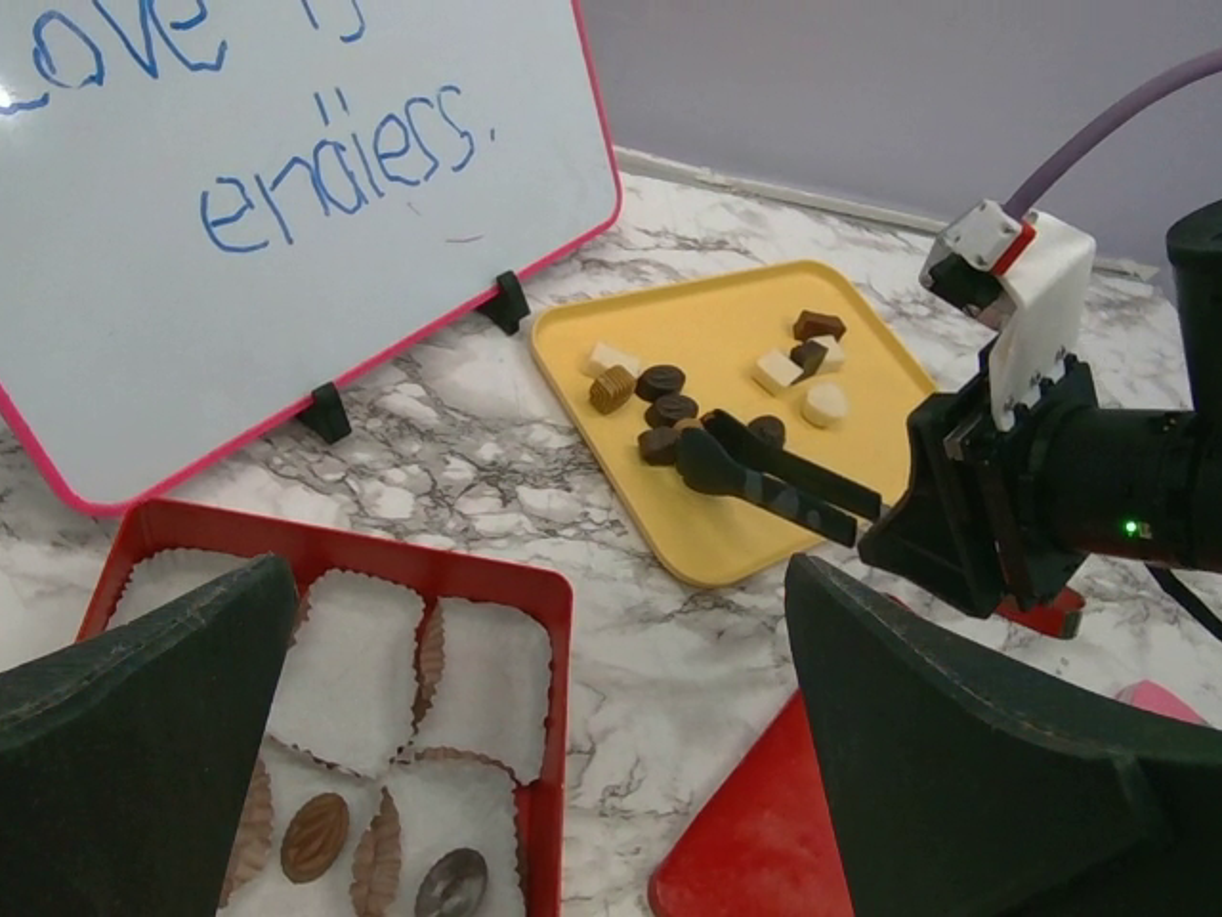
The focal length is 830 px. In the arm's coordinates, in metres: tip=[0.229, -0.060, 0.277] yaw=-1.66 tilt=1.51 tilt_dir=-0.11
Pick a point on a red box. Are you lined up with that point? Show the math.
Red box: pixel (167, 524)
Spot straight below the gripper: (379, 861)
Gap right in the picture ≈ -0.114 m
Gap up in the picture ≈ 0.128 m
Picture right, in the arm's axes = (cos(yaw), sin(yaw)) = (cos(-1.66), sin(-1.66)) = (-0.089, -0.996)
Picture up, in the arm's axes = (-sin(yaw), cos(yaw)) = (0.996, -0.089)
Move = gap right × picture right + gap up × picture up = -0.114 × (-0.089, -0.996) + 0.128 × (0.996, -0.089) = (0.138, 0.102) m
New position = tip + move = (0.229, -0.060) + (0.138, 0.102) = (0.367, 0.042) m
Distance to move = √(0.138² + 0.102²) = 0.172 m
Lined up (within 0.02 m)? 0.172 ≥ 0.02, so no
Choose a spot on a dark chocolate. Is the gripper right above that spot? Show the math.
Dark chocolate: pixel (661, 381)
Spot straight below the gripper: (379, 861)
Gap right in the picture ≈ 0.145 m
Gap up in the picture ≈ 0.298 m
Picture right, in the arm's axes = (cos(yaw), sin(yaw)) = (cos(-1.66), sin(-1.66)) = (-0.089, -0.996)
Picture up, in the arm's axes = (-sin(yaw), cos(yaw)) = (0.996, -0.089)
Move = gap right × picture right + gap up × picture up = 0.145 × (-0.089, -0.996) + 0.298 × (0.996, -0.089) = (0.284, -0.171) m
New position = tip + move = (0.229, -0.060) + (0.284, -0.171) = (0.513, -0.231) m
Distance to move = √(0.284² + (-0.171)²) = 0.332 m
Lined up (within 0.02 m)? 0.332 ≥ 0.02, so no
